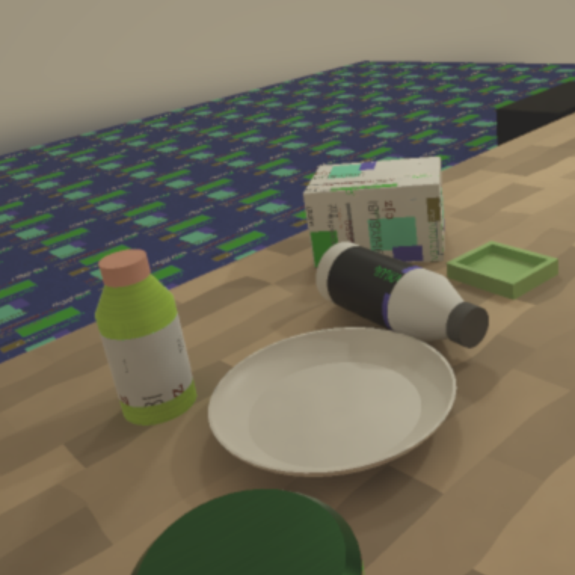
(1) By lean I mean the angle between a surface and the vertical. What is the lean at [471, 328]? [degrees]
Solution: 0
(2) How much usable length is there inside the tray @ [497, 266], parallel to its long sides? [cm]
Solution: 6.1
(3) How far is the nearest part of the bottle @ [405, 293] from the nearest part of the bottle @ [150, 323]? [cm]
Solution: 13.2
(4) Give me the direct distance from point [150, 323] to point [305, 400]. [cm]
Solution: 11.3
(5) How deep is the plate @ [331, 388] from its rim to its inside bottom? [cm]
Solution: 1.6
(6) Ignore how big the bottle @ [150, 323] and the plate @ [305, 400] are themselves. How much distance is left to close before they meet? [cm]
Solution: 2.5
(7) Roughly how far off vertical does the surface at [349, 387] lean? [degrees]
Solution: 90
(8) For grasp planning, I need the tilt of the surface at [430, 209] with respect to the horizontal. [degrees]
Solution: 90
